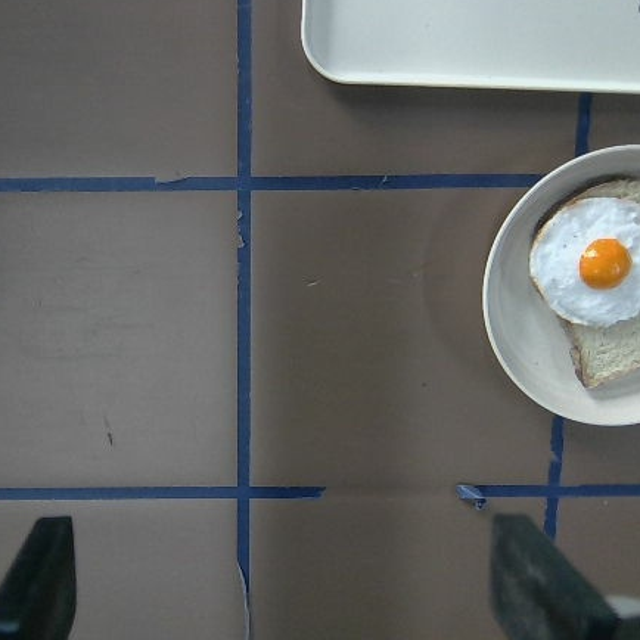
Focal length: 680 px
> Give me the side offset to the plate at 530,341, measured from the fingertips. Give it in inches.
right: 8.4
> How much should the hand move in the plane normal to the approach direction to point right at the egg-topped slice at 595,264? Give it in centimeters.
right: 24.1, then up: 4.1
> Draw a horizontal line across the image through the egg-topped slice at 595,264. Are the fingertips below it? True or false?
true
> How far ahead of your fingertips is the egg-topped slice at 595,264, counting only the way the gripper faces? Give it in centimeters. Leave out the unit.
31.1
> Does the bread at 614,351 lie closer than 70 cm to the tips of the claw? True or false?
true
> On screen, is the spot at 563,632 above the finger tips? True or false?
false
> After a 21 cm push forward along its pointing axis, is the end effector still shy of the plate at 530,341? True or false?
true
